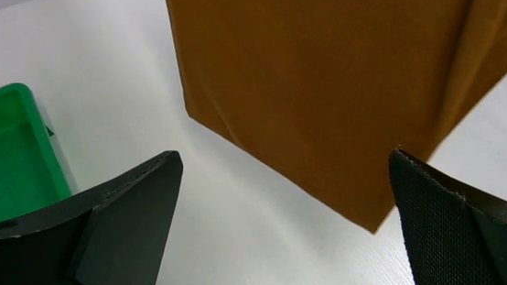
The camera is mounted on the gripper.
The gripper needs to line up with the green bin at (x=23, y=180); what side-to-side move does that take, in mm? left: 323 millimeters
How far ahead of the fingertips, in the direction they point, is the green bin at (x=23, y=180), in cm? roughly 14 centimeters
